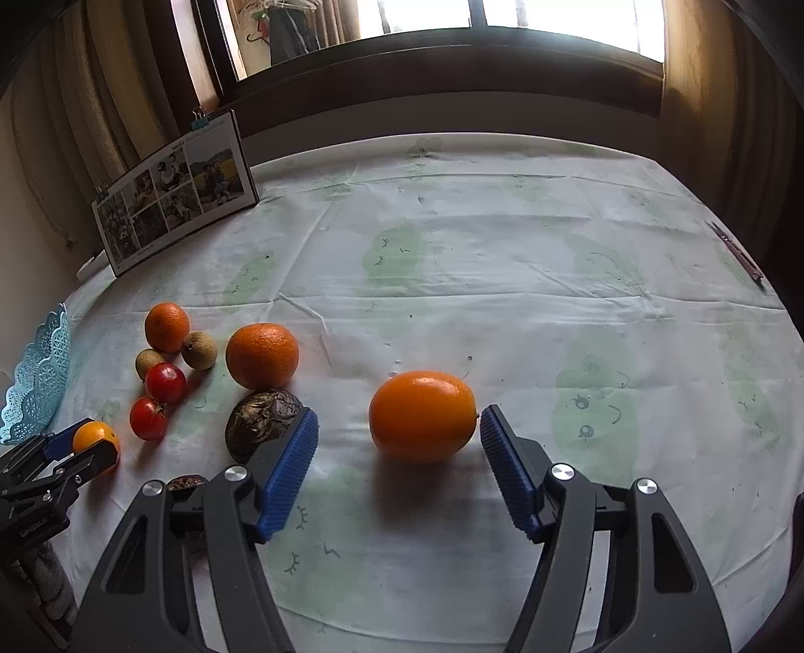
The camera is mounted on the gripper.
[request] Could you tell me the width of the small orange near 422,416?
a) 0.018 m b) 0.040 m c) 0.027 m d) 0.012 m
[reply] b
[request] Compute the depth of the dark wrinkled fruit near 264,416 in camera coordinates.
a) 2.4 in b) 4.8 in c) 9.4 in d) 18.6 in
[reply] b
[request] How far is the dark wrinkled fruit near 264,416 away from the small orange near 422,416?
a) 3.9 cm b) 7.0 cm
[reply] b
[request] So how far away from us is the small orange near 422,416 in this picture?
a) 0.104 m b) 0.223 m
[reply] a
